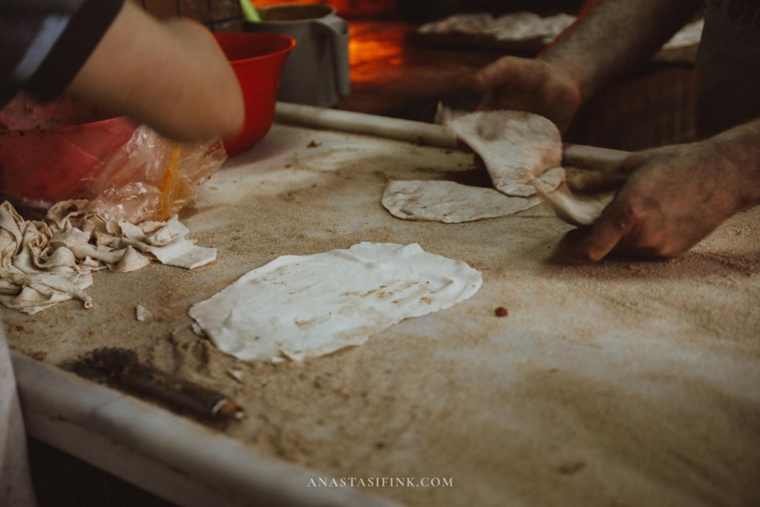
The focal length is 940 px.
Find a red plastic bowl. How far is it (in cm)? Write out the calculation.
Pixel: (256, 80)
Edges: (250, 148), (259, 33)
Span in the image = sqrt((259 - 250)^2 + (148 - 33)^2) = 115 px
Real span: about 13.0 cm
Distance from the camera = focal length * real span / span in the image = 940 * 13.0 / 115 = 106.3 cm
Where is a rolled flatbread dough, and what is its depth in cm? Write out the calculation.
Pixel: (331, 299)
Edges: (200, 325), (476, 271)
Span in the image = sqrt((476 - 200)^2 + (325 - 271)^2) = 281 px
Real span: about 23.3 cm
Distance from the camera = focal length * real span / span in the image = 940 * 23.3 / 281 = 77.9 cm
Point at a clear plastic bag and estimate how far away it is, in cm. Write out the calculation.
Pixel: (152, 176)
Edges: (83, 197), (223, 151)
Span in the image = sqrt((223 - 83)^2 + (197 - 151)^2) = 147 px
Real span: about 14.4 cm
Distance from the camera = focal length * real span / span in the image = 940 * 14.4 / 147 = 92.1 cm
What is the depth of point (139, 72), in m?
0.617
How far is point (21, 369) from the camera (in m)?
0.706
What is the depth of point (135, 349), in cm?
73.3
